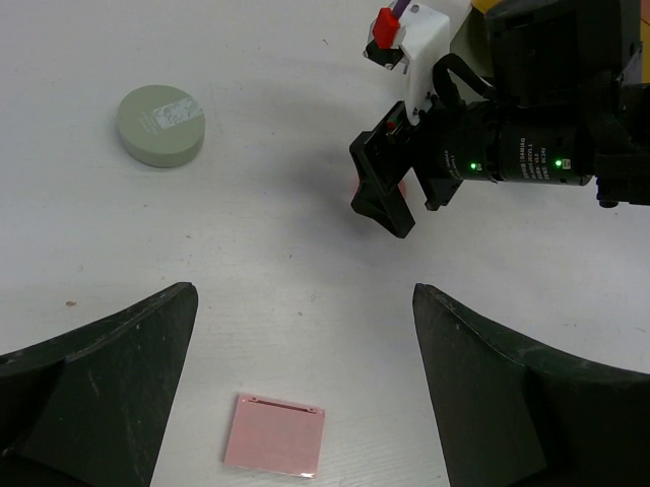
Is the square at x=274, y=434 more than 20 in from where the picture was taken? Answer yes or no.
No
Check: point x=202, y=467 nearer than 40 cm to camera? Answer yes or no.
Yes
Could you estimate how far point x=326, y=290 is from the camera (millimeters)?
Around 379 mm.
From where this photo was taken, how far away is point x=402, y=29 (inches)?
Point x=402, y=29 sits about 10.3 in away.
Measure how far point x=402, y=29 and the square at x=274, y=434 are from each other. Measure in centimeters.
31.0 cm
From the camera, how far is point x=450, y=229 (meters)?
Roughly 0.449 m.
